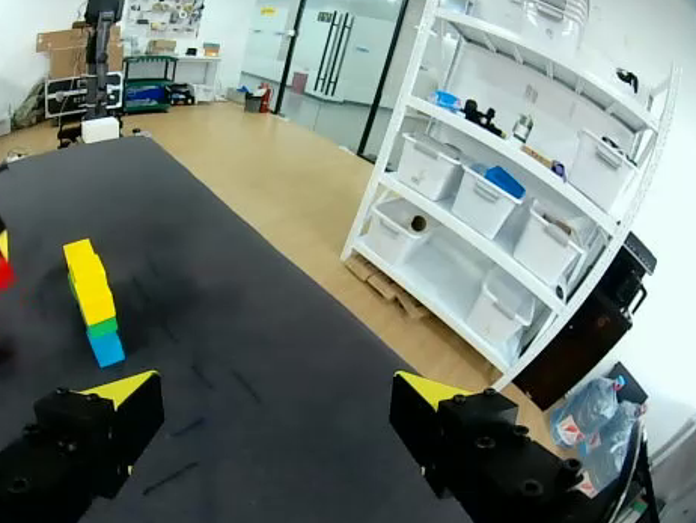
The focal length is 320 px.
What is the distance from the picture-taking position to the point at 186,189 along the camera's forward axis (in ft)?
1.778

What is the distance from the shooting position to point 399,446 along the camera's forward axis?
29.7 cm

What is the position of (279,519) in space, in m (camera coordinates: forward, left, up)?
(0.200, 0.045, -0.218)

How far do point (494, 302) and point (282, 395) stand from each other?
1.299m

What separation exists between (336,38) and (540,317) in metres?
3.458

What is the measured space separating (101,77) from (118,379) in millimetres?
2394

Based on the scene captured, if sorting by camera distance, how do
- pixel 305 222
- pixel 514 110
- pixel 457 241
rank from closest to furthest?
pixel 514 110 < pixel 457 241 < pixel 305 222

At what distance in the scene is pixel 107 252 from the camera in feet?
1.153

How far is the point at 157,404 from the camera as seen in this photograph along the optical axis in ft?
0.286

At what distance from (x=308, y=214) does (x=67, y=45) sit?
2.942 metres

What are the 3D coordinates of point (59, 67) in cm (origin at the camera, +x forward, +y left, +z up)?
(165.1, 262.6, 195.5)

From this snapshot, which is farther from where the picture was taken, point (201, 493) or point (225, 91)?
point (225, 91)

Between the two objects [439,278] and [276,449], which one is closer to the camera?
[276,449]

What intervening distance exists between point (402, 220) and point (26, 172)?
5.069ft

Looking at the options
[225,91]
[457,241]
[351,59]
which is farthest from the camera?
[225,91]

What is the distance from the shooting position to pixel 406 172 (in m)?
1.457

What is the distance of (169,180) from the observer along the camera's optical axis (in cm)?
54.9

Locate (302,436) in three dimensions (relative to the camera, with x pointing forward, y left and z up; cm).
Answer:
(27.2, 3.8, -16.9)

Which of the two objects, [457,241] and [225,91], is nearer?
[457,241]

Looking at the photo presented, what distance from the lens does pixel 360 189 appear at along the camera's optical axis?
276.0cm

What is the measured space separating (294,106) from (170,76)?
1657 mm

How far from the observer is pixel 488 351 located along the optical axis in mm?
1407

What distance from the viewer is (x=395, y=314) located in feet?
5.330
